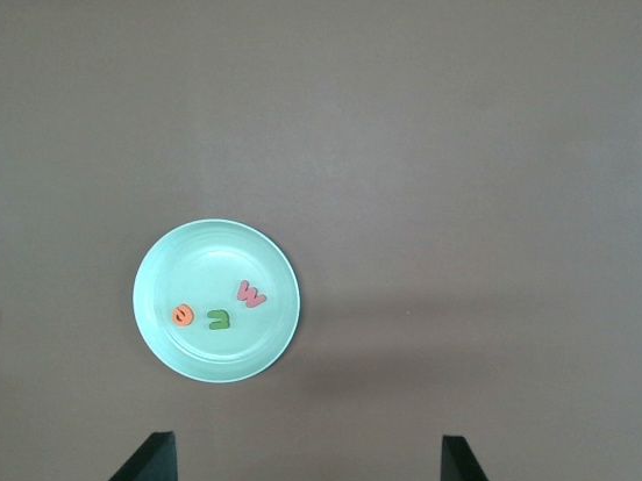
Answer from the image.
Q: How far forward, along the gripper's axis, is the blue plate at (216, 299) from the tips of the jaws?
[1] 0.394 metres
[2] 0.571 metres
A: 1
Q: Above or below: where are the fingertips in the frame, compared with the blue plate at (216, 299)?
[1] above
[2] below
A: 2
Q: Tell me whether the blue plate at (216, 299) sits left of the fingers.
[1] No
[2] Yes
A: 2
